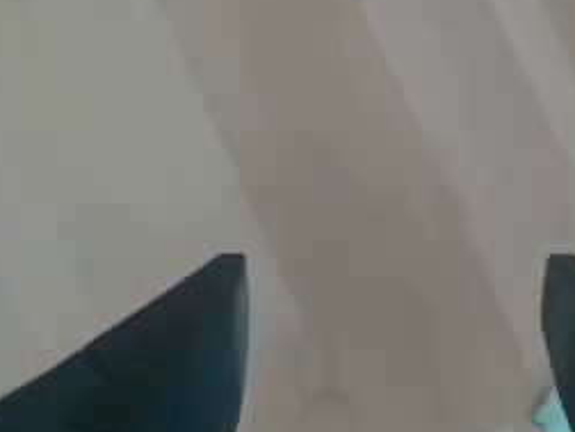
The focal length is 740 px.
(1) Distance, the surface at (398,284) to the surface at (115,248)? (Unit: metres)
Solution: The distance is about 0.075 metres.
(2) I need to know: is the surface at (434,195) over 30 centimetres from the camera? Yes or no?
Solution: no
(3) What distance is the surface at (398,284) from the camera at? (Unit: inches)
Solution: Estimated at 7.8 inches.
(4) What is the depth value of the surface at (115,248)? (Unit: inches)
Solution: Somewhere near 7.8 inches.
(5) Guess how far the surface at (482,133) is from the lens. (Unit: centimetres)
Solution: Close to 19.8 centimetres.
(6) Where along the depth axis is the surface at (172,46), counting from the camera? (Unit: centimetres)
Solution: Close to 19.6 centimetres.
